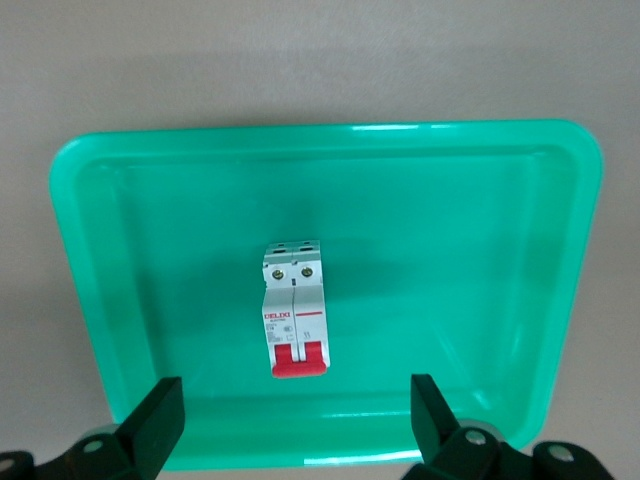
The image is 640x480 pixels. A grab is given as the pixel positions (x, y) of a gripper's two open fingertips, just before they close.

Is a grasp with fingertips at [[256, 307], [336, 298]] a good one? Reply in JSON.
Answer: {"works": true}

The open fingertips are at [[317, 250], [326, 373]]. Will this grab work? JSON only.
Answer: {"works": true}

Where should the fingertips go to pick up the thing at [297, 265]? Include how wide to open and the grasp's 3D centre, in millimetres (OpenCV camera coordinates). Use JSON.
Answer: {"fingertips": [[250, 308], [343, 301]], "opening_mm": 58, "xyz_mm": [-16, 40, 242]}

